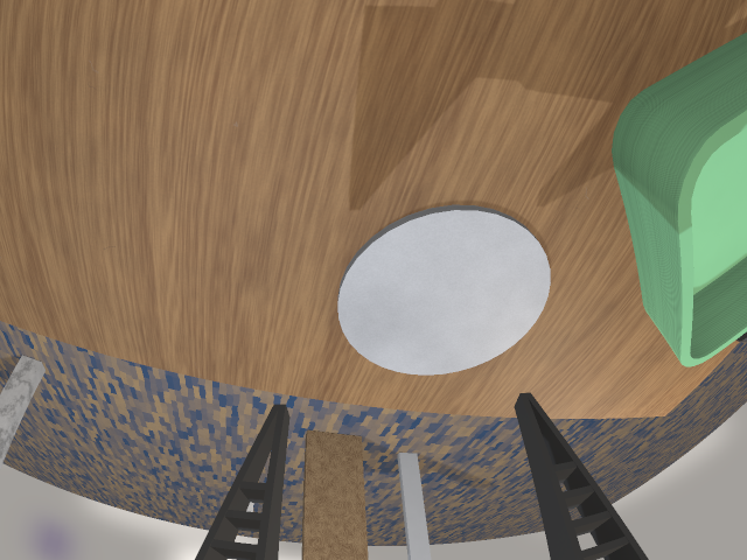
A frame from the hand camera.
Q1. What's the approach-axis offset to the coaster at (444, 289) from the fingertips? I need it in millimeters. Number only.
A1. 61

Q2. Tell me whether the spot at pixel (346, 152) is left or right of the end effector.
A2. left

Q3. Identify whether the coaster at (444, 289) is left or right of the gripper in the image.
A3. right

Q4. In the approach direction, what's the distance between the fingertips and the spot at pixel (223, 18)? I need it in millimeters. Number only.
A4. 60

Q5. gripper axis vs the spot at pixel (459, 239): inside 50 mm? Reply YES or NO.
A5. YES.

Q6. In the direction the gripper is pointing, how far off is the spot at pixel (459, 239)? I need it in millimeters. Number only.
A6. 61

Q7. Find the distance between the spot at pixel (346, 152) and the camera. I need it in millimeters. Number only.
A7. 121

